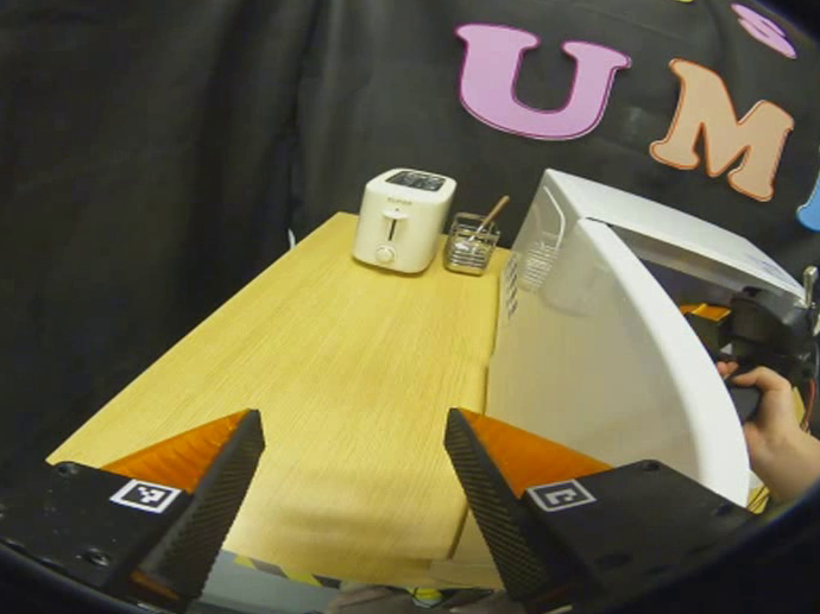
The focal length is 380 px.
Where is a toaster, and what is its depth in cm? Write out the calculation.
Pixel: (404, 220)
Edge pixels: (359, 209), (442, 230)
Apparent size = √((442 - 359)² + (230 - 209)²) = 86 px
Physical size ≈ 12.6 cm
Depth = focal length · physical size / apparent size = 380 · 12.6 / 86 = 55.7 cm
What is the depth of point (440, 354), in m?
0.43
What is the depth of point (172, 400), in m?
0.31
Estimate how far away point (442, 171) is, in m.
0.70
